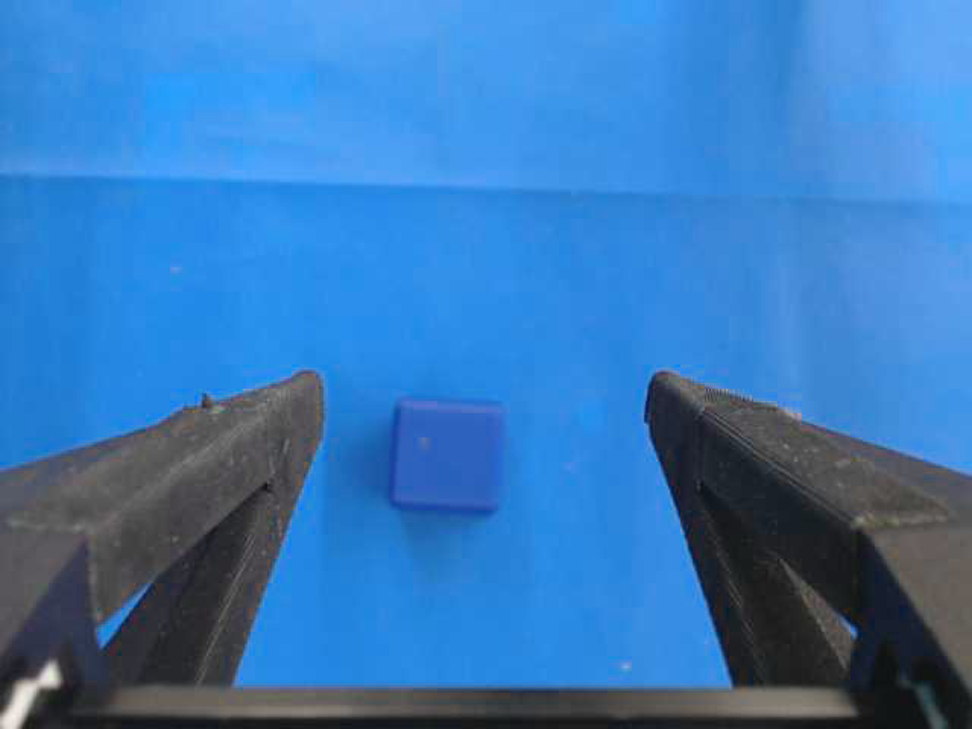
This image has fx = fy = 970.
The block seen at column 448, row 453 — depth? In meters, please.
0.337 meters.
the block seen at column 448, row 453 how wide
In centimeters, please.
4.0 centimeters.
